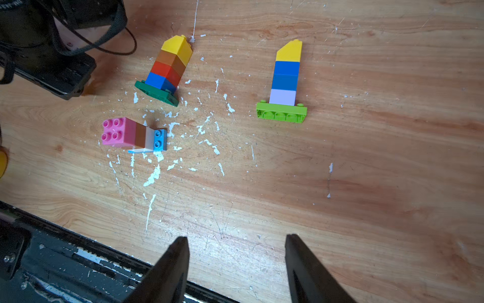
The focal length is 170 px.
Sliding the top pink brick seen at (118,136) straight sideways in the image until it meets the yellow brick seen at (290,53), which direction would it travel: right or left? right
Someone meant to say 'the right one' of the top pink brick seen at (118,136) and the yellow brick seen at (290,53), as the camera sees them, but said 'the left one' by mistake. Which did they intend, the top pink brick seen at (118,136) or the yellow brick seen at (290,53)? the yellow brick
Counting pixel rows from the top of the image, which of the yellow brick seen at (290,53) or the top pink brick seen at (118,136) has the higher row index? the top pink brick
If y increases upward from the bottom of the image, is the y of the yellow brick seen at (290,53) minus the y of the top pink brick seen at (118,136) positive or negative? positive
